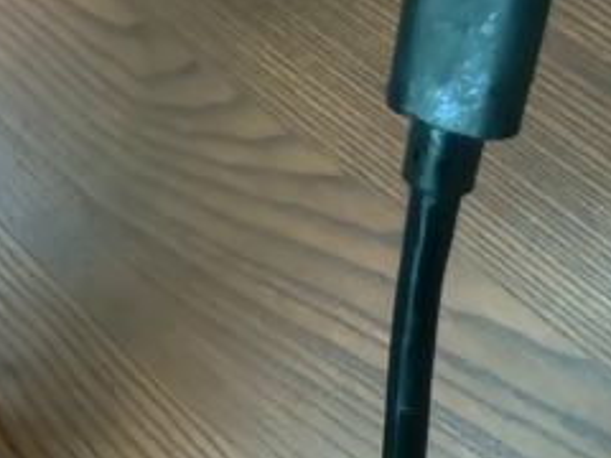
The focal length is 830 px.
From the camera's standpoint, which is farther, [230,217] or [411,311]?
[230,217]

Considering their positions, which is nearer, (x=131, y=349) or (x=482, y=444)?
(x=482, y=444)

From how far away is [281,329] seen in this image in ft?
1.12

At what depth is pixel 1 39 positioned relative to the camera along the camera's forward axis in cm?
44.0

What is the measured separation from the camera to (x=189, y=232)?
1.215 feet

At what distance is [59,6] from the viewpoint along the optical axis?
42.4cm

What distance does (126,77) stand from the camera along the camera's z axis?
399 millimetres

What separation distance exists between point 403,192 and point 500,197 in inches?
1.55

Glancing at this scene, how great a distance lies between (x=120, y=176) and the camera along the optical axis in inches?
15.43

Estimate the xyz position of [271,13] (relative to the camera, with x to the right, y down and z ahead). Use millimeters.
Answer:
(-14, -94, 366)

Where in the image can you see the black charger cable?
[416, 339]

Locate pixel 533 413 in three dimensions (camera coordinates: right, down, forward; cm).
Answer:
(8.3, 6.7, 29.0)

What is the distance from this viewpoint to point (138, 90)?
0.39 m

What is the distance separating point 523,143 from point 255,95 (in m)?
0.12

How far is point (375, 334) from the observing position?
1.059 feet

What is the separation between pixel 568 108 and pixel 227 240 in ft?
0.50

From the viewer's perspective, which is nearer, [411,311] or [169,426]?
[411,311]

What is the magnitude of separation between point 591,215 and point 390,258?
0.261 ft
